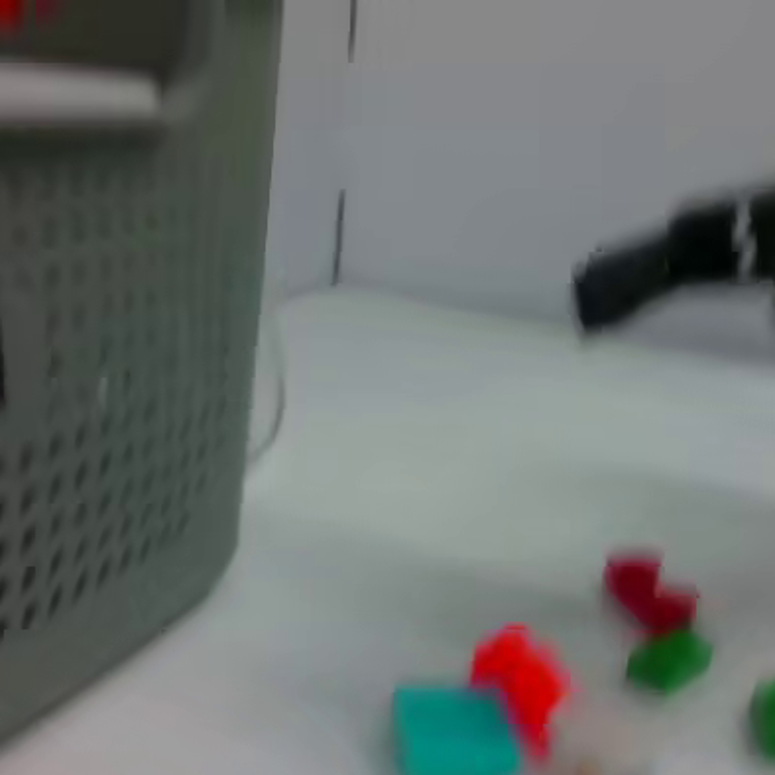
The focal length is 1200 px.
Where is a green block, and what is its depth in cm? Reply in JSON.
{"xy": [669, 659], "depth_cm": 38.4}
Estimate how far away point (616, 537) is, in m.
0.502
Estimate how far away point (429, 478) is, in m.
0.546
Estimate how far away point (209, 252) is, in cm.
34.7
